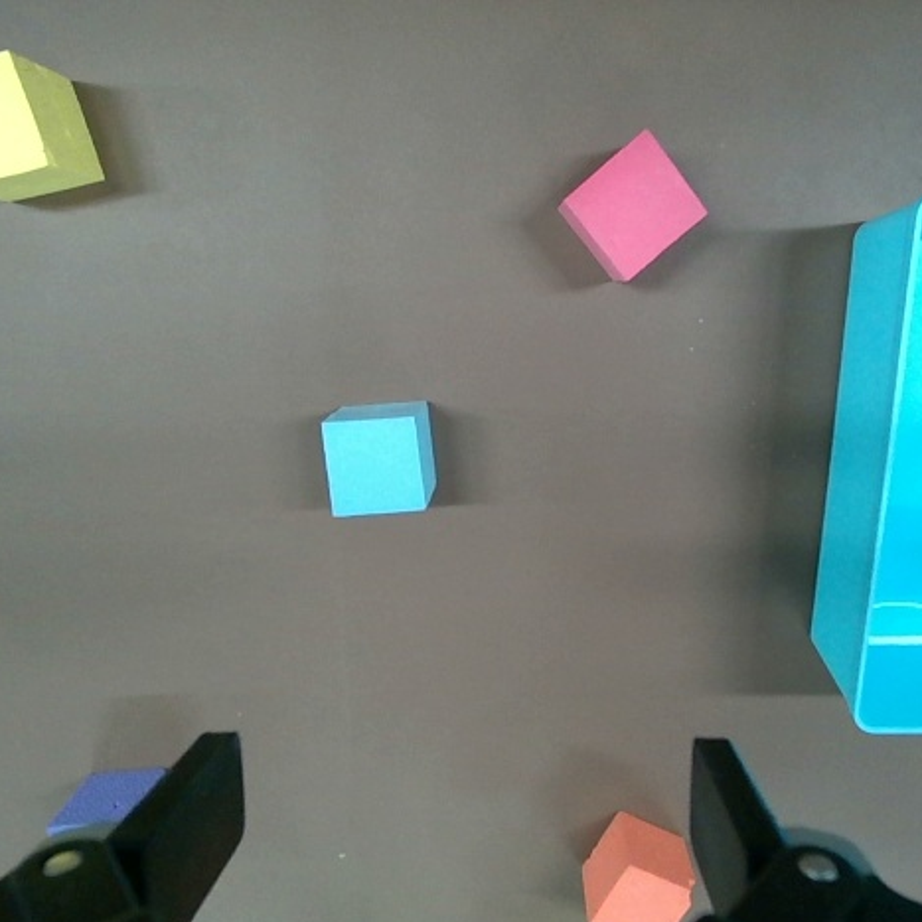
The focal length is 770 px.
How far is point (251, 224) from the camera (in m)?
0.489
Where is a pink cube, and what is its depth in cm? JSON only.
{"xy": [634, 206], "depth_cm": 43.3}
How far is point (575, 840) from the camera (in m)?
0.608
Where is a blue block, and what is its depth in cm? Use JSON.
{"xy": [382, 462], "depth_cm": 46.1}
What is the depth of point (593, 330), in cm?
50.9
